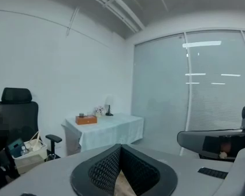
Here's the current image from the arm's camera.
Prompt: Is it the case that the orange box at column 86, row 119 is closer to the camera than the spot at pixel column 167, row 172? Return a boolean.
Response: False

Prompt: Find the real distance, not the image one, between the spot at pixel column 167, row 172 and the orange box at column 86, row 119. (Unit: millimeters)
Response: 1052 millimeters

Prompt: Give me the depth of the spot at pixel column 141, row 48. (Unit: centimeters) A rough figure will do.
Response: 177 centimeters

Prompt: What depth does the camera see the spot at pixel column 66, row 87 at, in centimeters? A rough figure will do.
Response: 109 centimeters

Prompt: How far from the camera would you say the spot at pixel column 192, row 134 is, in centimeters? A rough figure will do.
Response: 12 centimeters

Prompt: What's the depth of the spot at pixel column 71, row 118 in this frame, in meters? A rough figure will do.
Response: 1.11 meters

